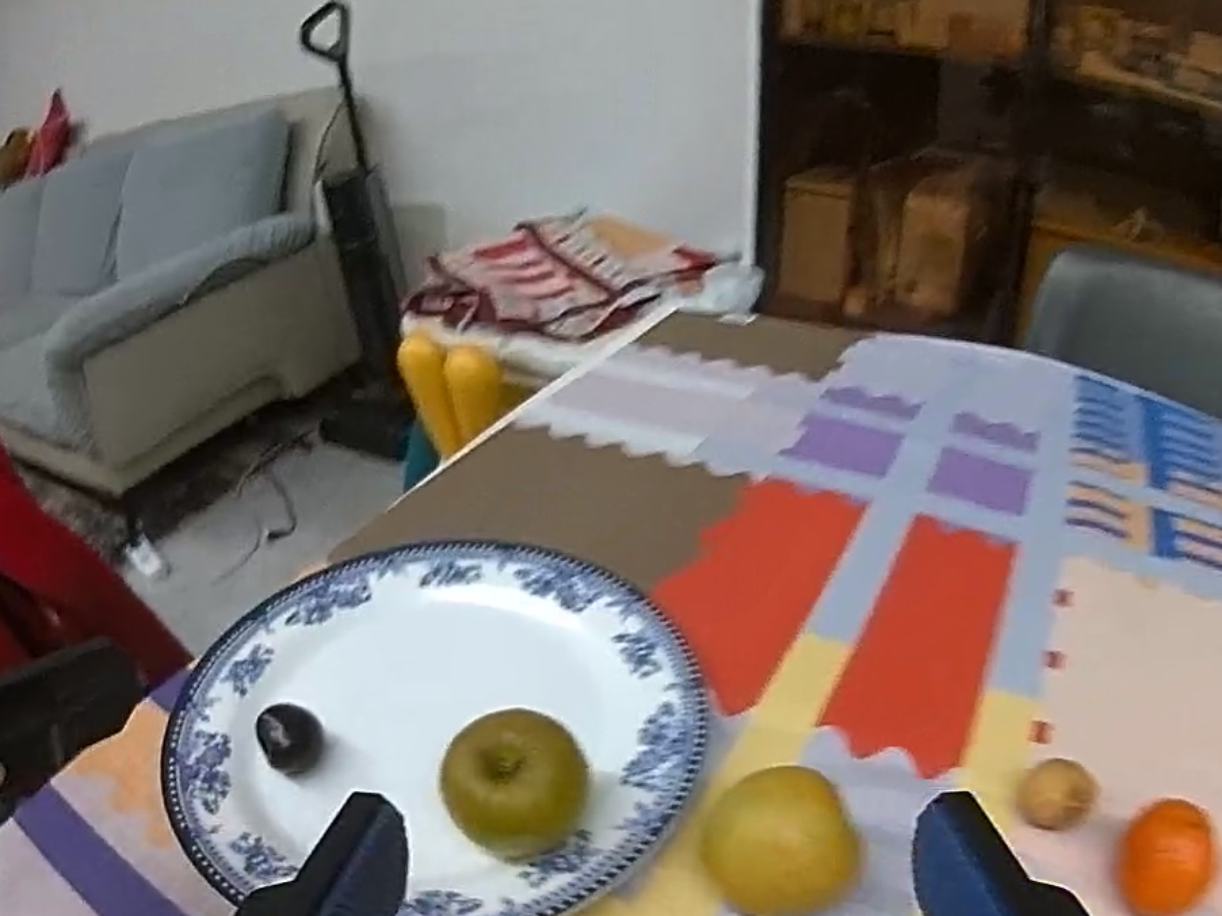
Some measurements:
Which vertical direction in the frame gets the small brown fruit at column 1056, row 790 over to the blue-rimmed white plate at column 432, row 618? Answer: Up
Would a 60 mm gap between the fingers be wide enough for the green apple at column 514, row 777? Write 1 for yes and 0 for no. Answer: 1
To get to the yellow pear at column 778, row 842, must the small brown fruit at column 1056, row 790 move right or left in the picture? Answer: Left
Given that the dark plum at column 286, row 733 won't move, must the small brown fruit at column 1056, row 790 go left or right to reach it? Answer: Left
